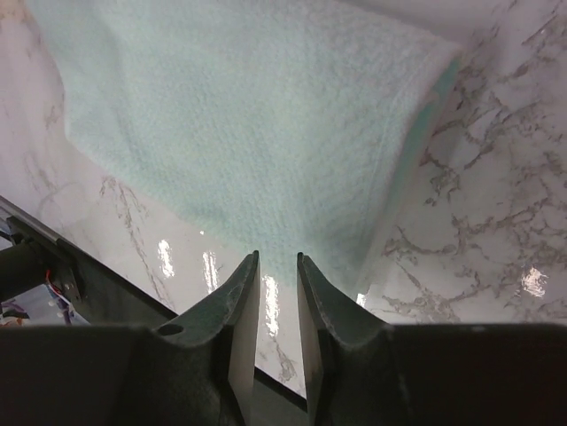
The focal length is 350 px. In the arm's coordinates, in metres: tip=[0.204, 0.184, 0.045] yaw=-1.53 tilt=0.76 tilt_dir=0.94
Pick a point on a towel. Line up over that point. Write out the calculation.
Towel: pixel (275, 120)
Spot straight below the gripper: (315, 234)
Error right in the image ~ -0.023 m
Error up in the image ~ 0.053 m
Image right, in the arm's axes = (cos(yaw), sin(yaw)) = (cos(-1.53), sin(-1.53)) = (0.041, -0.999)
Image up, in the arm's axes = (-sin(yaw), cos(yaw)) = (0.999, 0.041)
Move = error right * image right + error up * image up = -0.023 * (0.041, -0.999) + 0.053 * (0.999, 0.041) = (0.052, 0.025) m
Goal = tip + move = (0.204, 0.184) + (0.052, 0.025) = (0.256, 0.209) m
Length of the move = sqrt(0.052**2 + 0.025**2) = 0.058 m
Lined up before moving (within 0.02 m)? 0.058 >= 0.02, so no
